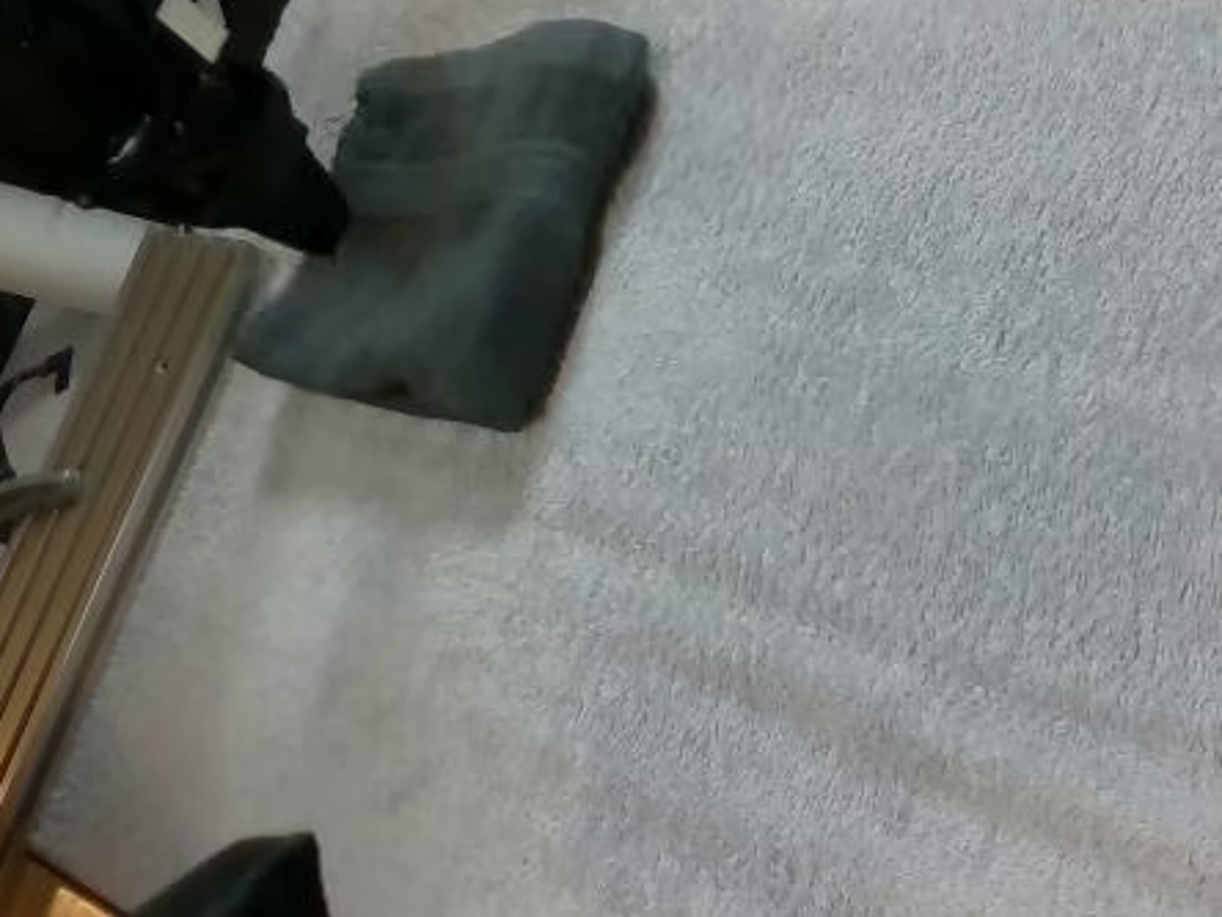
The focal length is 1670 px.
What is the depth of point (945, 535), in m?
0.48
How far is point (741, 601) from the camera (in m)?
0.52
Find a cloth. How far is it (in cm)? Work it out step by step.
Pixel: (485, 158)
Opposite edges: (382, 402), (511, 36)
Span in pixels = √((511 - 382)² + (402 - 36)²) = 388 px
True span ≈ 14.8 cm
Depth = focal length · true span / span in pixels = 1670 · 14.8 / 388 = 63.7 cm
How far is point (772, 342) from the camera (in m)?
0.55
